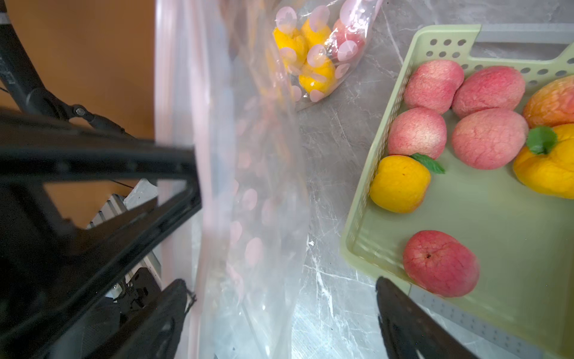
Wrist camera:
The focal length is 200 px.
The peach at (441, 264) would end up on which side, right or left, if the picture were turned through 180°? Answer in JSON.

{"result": "left"}

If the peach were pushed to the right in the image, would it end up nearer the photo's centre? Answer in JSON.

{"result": "no"}

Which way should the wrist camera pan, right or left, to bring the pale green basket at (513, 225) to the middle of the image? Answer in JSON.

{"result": "right"}

